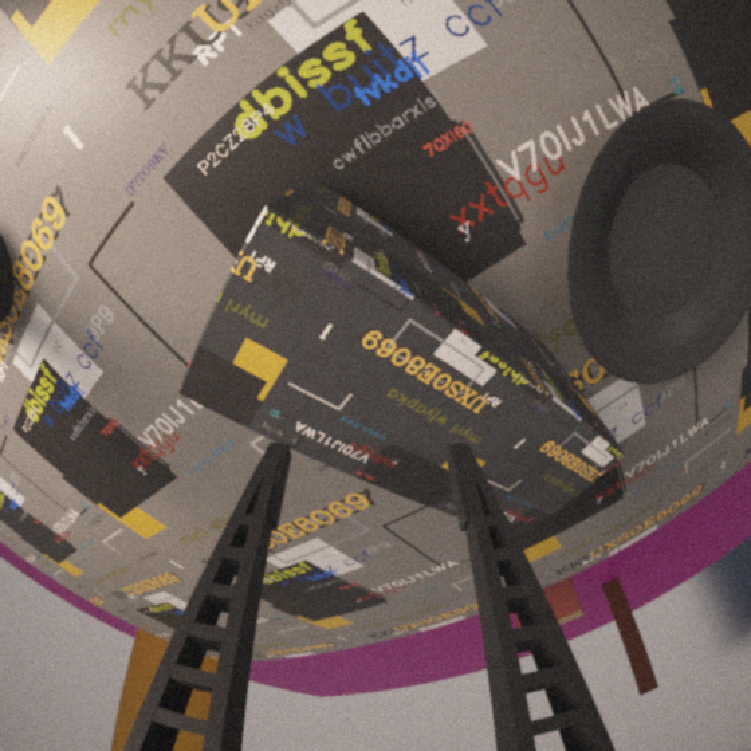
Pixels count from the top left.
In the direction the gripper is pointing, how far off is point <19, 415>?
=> 9.9 centimeters.
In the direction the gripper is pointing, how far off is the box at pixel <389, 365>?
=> 1.5 centimeters.
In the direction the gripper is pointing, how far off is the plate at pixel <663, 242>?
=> 11.0 centimeters.
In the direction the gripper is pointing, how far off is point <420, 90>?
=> 11.0 centimeters.
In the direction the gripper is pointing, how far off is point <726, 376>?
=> 11.8 centimeters.
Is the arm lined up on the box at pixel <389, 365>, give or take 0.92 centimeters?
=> No.
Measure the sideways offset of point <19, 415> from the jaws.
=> 31.3 centimeters to the left.
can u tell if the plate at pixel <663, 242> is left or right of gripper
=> Right.
